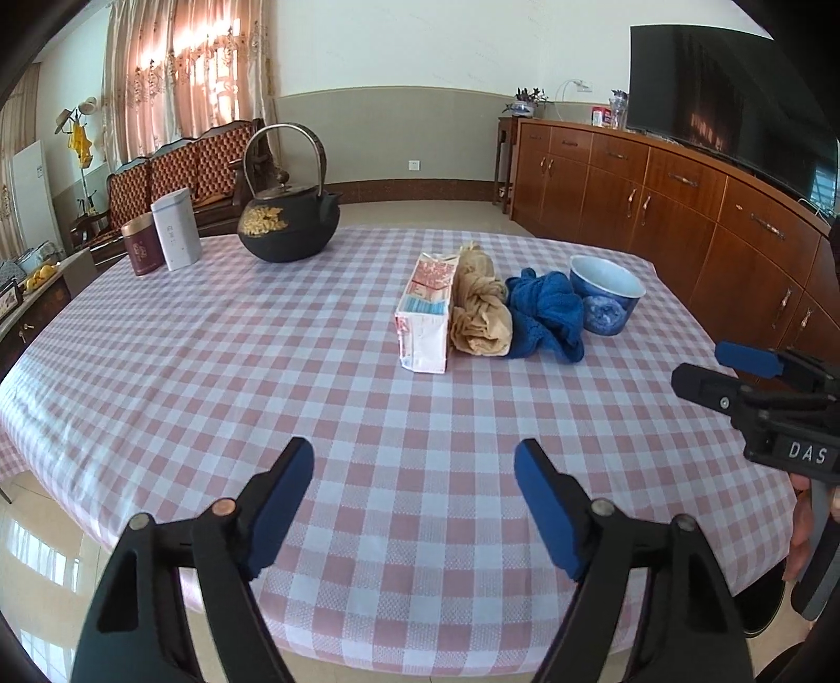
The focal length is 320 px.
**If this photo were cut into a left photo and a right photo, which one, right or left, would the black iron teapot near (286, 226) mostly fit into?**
left

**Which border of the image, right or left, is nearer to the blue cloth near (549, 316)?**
right

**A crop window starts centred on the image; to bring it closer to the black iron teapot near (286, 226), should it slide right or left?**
left

